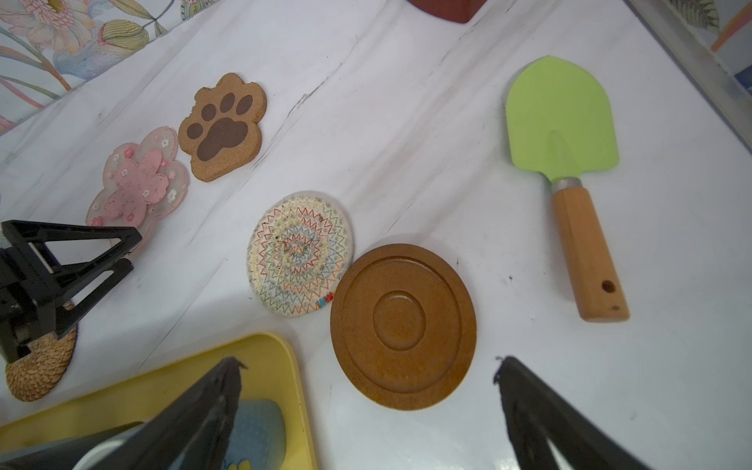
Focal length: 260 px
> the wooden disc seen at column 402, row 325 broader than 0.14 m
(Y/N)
N
